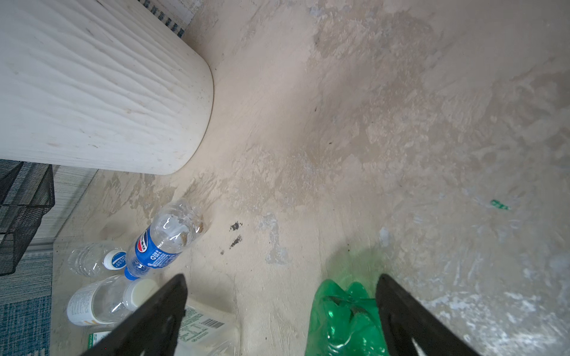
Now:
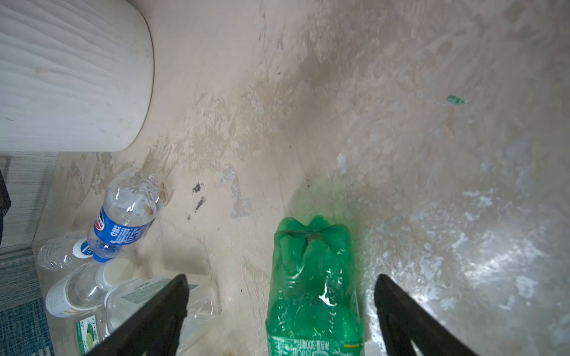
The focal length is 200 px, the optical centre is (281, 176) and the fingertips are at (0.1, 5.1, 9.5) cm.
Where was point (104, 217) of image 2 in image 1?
[148, 240]
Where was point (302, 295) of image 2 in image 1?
out of view
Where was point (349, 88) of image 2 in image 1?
[396, 171]
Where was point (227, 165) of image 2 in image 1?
[268, 212]
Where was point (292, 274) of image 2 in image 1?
[335, 343]
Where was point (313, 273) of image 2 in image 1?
[356, 346]
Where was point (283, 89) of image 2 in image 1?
[332, 157]
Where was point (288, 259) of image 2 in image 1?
[336, 329]
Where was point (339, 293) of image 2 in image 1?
out of view
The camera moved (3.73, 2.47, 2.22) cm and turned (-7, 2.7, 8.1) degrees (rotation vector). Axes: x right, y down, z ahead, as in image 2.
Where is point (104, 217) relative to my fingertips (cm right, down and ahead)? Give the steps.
In image 1: (148, 240)
Lens distortion: small
With the camera's turn undone = (148, 240) rotated by (7, -2.7, -8.1) degrees = (148, 234)
Shift in x = 148 − 104 = 44 px
Pixels from centre = 148 − 281 = -133 px
Depth = (focal length × move right − pixels from centre × move ahead) / shift = (200 × 3.73 − (-133) × 2.22) / 44 = (746 − (-295.26)) / 44 = 1041.26 / 44 = 23.7 cm
Right of the camera ≈ -21.1 cm
Down from the camera ≈ 4.6 cm
Offset = (right, down, depth) − fingertips = (-21.1, 4.6, 23.7) − (0.1, 5.1, 9.5) = (-21.2, -0.5, 14.2) cm
Between the fingers? no
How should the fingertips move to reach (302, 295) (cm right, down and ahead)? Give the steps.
In image 1: out of view, so can't triangulate
Depth ≈ 13.6 cm
Right of the camera ≈ 1.4 cm
Down from the camera ≈ 7.6 cm
Offset = (right, down, depth) − fingertips = (1.4, 7.6, 13.6) − (0.1, 5.1, 9.5) = (1.3, 2.5, 4.1) cm
Between the fingers? no
